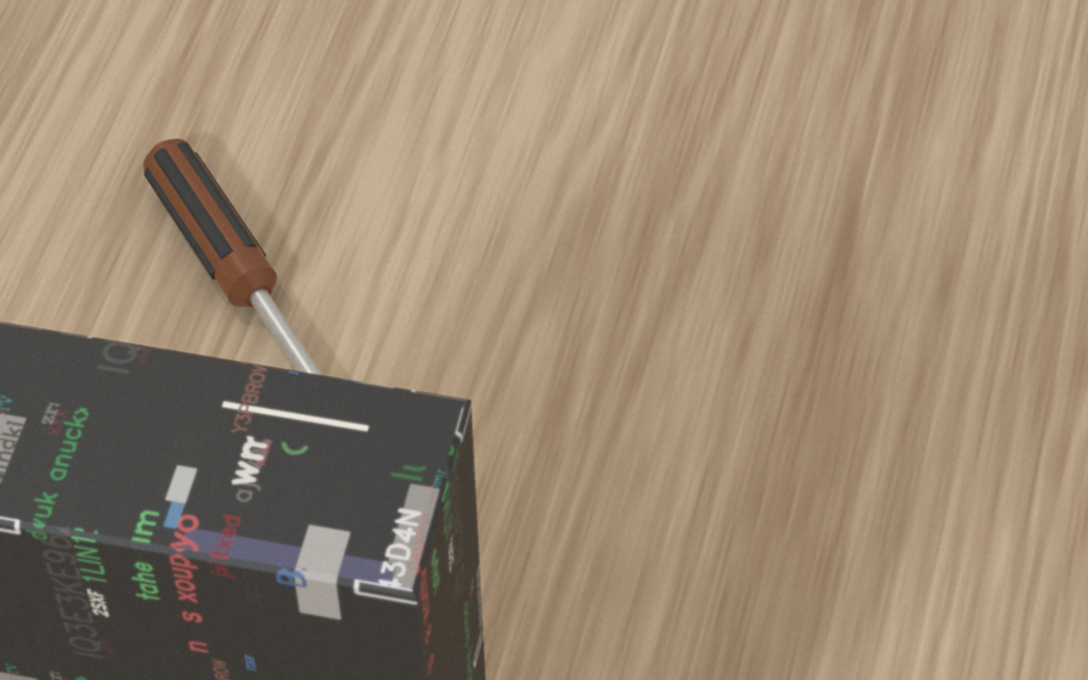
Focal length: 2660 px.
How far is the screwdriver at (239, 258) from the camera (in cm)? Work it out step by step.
Physical size ≈ 1.3 cm
Edges: (211, 277), (260, 245)
Size in the image = √((260 - 211)² + (277 - 245)²) = 59 px
Distance = focal length · physical size / size in the image = 2660 · 1.3 / 59 = 58.6 cm
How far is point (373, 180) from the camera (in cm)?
64.0
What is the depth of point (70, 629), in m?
0.39
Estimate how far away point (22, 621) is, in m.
0.40
